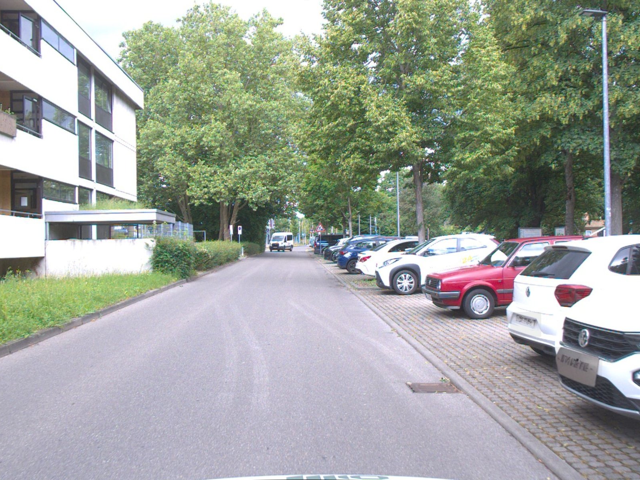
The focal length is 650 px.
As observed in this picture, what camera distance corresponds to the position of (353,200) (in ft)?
169

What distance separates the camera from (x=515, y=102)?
77.9ft

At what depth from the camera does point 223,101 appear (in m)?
53.6

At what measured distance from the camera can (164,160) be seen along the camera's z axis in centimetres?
5223

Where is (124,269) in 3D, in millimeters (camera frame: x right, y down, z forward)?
(-7004, 1003, 22980)

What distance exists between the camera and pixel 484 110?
21245 millimetres

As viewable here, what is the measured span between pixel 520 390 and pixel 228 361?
146 inches

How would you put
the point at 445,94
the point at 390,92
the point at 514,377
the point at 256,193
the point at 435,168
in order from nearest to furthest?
1. the point at 514,377
2. the point at 445,94
3. the point at 390,92
4. the point at 435,168
5. the point at 256,193

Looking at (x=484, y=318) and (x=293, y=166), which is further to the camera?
(x=293, y=166)

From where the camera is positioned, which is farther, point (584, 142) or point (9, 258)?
point (584, 142)

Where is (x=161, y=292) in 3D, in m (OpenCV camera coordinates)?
(-4.59, 1.46, 18.66)

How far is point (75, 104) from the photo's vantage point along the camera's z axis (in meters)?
26.1

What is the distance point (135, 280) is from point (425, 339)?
10932 mm

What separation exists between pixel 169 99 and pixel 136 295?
4021 cm

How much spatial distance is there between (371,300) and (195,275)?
36.6ft

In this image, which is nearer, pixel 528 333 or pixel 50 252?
pixel 528 333

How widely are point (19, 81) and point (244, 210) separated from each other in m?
44.9

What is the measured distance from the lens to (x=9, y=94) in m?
22.8

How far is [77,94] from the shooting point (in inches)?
1041

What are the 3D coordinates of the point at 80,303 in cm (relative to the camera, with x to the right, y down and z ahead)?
(-469, 118, 1255)

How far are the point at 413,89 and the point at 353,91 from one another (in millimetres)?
1788

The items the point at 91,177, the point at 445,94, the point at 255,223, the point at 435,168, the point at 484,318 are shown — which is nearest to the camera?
the point at 484,318

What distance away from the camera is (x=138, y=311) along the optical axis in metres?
14.0
